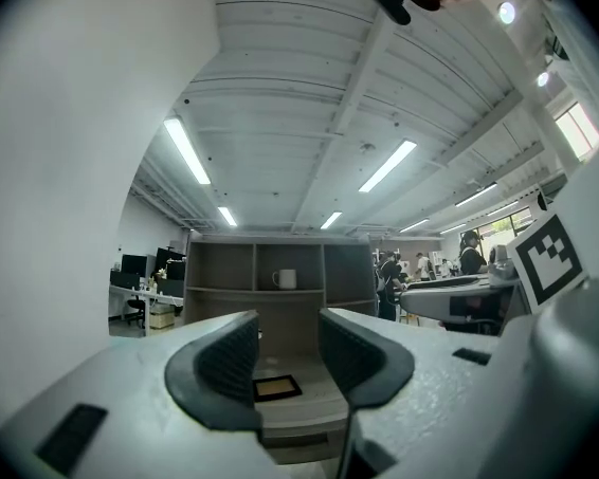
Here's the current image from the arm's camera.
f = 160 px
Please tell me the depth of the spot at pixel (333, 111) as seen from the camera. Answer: That's 155.9 cm.
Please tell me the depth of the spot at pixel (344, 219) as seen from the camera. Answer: That's 442.4 cm.
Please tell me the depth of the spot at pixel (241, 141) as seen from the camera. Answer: That's 194.0 cm.
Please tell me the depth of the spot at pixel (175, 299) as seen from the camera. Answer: That's 180.9 cm.
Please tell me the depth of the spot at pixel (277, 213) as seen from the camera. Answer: That's 433.1 cm.
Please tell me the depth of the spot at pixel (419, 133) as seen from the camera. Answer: That's 173.8 cm.
